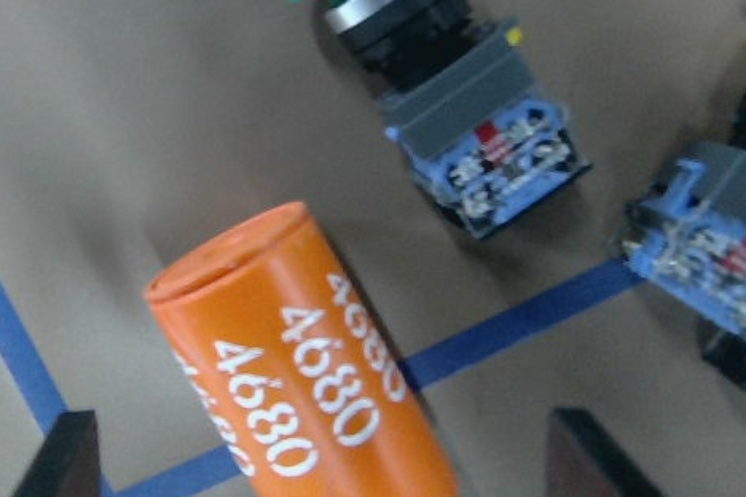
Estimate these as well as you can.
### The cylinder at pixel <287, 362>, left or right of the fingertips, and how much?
Lining my fingers up with the cylinder at pixel <287, 362> takes a sideways move of 0.8 cm left.

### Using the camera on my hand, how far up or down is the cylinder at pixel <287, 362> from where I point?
To line the gripper up with the cylinder at pixel <287, 362> in its own frame, it must move 1.1 cm up.

